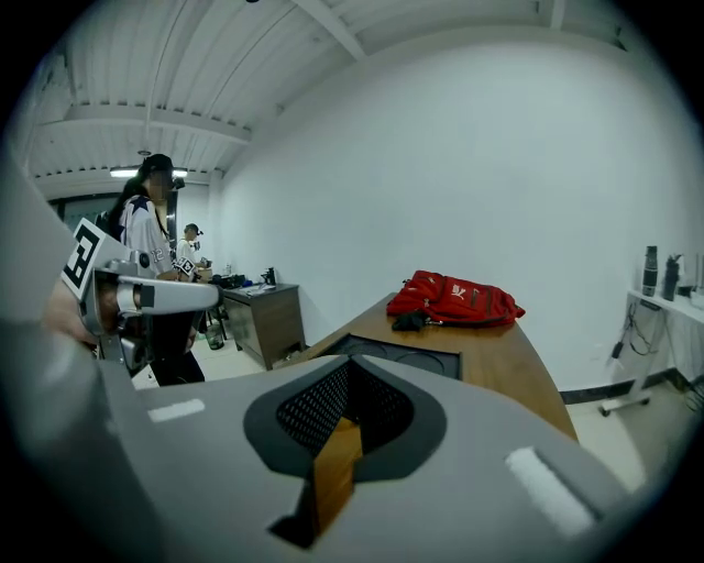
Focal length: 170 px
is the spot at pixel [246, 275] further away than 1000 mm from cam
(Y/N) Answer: Y.
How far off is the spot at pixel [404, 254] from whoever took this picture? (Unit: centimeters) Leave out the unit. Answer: 92.2
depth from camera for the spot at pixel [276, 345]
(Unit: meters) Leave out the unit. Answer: 1.327
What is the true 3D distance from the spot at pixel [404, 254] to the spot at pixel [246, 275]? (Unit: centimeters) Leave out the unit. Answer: 209.9
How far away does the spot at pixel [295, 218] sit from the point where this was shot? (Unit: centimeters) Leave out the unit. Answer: 136.3
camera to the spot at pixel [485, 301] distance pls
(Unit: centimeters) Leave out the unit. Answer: 51.1
